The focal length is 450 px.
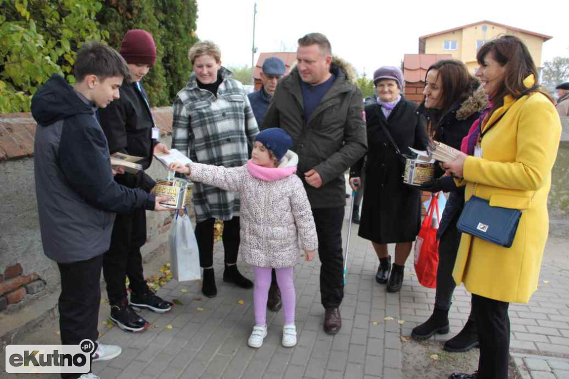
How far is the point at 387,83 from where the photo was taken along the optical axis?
4121mm

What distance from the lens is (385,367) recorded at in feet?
10.2

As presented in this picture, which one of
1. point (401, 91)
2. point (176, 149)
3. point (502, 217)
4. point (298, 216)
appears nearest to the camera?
point (502, 217)

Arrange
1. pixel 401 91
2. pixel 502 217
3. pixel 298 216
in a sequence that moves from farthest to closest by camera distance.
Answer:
pixel 401 91 → pixel 298 216 → pixel 502 217

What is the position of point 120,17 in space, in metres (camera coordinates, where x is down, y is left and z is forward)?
(-1.87, 1.79, 4.93)

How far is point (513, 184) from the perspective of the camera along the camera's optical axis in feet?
7.52

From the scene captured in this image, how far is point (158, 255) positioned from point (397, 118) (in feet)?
9.73

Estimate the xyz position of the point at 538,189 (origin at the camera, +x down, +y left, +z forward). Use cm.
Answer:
(0, -129, 230)

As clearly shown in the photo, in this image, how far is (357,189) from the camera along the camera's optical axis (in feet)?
14.7

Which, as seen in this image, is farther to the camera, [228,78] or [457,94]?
[228,78]

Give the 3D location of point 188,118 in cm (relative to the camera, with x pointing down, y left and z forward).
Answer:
(-60, 82, 387)

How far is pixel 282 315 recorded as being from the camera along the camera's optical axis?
3.79 meters

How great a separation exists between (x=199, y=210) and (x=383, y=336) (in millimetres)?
1863

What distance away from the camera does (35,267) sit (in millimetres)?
3508

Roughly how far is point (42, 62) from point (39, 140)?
1500mm

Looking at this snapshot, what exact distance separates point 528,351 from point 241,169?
249 centimetres

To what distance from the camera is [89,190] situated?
246 cm

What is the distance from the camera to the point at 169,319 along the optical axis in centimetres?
369

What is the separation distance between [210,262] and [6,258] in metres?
1.59

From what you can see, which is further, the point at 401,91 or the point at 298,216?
the point at 401,91

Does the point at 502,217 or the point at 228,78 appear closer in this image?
the point at 502,217

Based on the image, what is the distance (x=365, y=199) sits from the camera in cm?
438

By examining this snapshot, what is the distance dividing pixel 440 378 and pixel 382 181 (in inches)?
70.4
